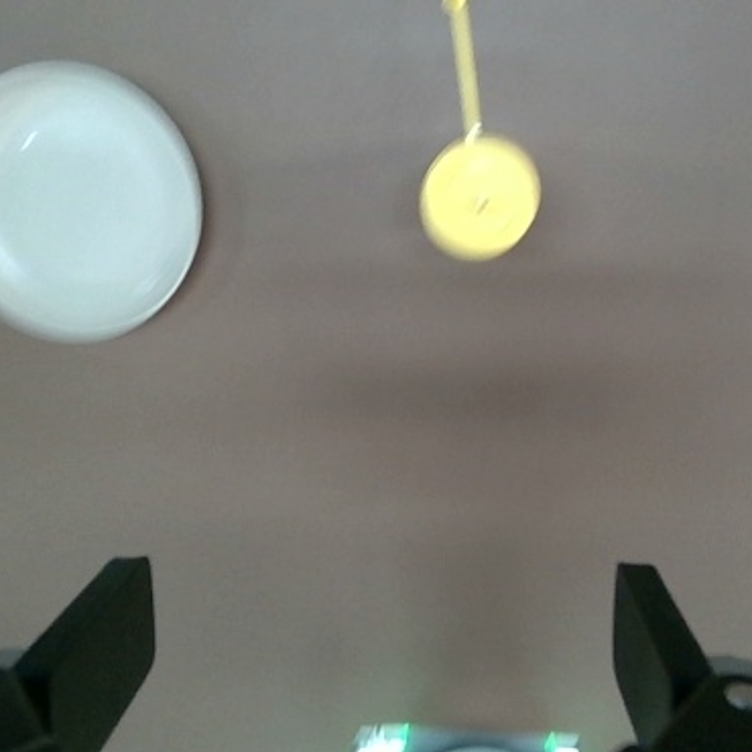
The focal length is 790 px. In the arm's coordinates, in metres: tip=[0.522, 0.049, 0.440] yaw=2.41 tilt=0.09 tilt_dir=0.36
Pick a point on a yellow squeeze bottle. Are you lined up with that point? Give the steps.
Yellow squeeze bottle: at (478, 198)
Where the gripper would land: (445, 261)
Error right in the picture ≈ 0.023 m
Error up in the picture ≈ 0.060 m
Picture right, in the arm's axes = (cos(yaw), sin(yaw)) = (cos(2.41), sin(2.41)) = (-0.744, 0.668)
Picture up, in the arm's axes = (-sin(yaw), cos(yaw)) = (-0.668, -0.744)
Move = error right × picture right + error up × picture up = 0.023 × (-0.744, 0.668) + 0.060 × (-0.668, -0.744) = (-0.057, -0.029) m
Goal = tip + move = (0.522, 0.049) + (-0.057, -0.029) = (0.465, 0.020) m
Distance to move = √((-0.057)² + (-0.029)²) = 0.064 m
Lined up (within 0.02 m)? 0.064 ≥ 0.02, so no
